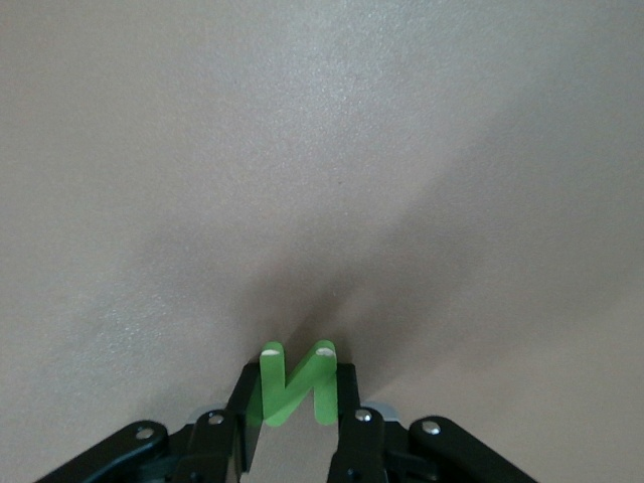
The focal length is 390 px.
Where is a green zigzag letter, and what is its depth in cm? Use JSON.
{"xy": [283, 392], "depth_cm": 14.8}
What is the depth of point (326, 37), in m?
0.141
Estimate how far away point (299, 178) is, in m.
0.147
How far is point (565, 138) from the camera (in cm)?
14.9
